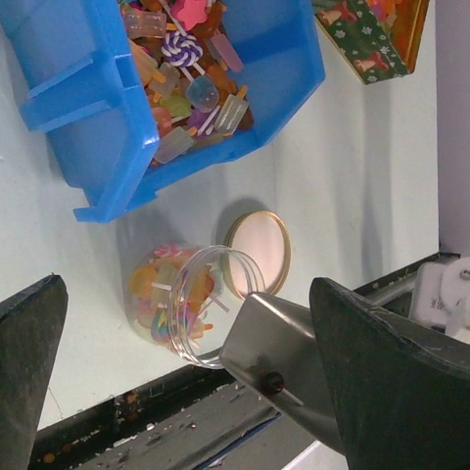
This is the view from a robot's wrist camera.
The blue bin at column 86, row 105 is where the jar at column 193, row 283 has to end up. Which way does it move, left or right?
Left.
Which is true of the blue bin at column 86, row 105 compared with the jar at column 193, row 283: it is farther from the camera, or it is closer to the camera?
Closer.
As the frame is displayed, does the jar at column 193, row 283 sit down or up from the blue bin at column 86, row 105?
Down.
